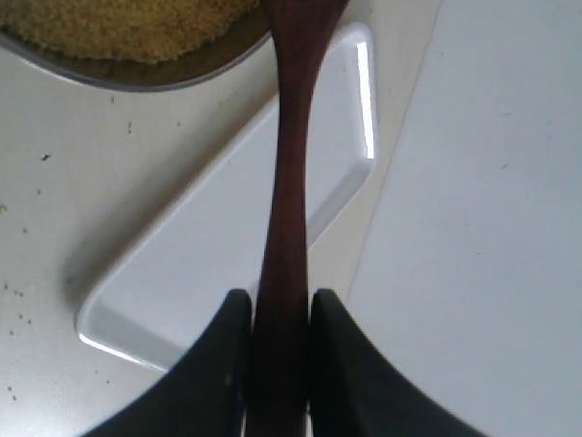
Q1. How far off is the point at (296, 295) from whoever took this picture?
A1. 10.2 cm

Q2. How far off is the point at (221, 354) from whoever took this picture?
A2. 8.6 cm

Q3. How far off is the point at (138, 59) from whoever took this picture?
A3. 14.1 cm

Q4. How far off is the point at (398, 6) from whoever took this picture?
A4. 35.5 cm

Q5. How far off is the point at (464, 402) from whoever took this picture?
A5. 62.0 cm

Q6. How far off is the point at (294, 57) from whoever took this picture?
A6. 11.3 cm

